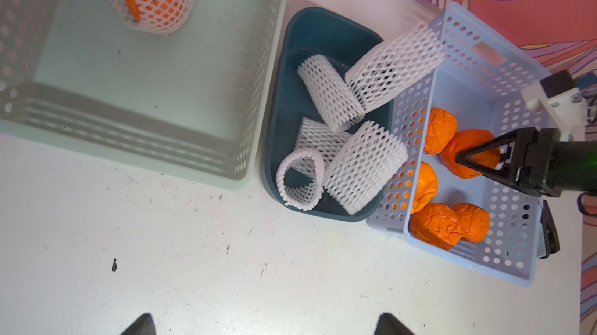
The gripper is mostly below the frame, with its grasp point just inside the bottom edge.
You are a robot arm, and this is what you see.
Could you tell me how far to the left or right the green basket near column 102, row 133 is from the fingers? Answer in a sentence.
To line the gripper up with the green basket near column 102, row 133, it needs to move 0.189 m to the left.
how much further forward from the jaw tips to the green basket near column 102, row 133
Answer in a sentence.
In the gripper's forward direction, the gap from the tips to the green basket near column 102, row 133 measures 0.222 m.
